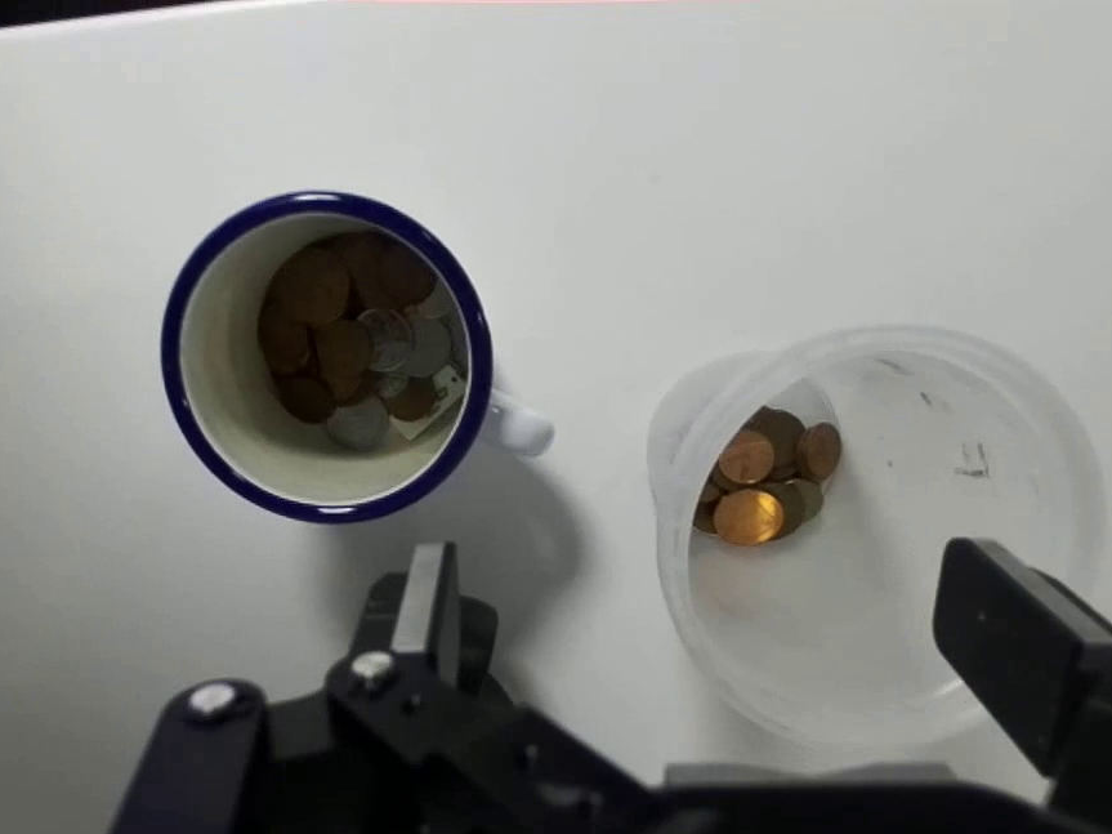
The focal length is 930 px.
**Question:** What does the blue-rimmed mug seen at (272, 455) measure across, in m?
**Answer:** 0.089m

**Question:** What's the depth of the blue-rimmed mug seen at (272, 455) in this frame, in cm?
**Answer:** 29.1cm

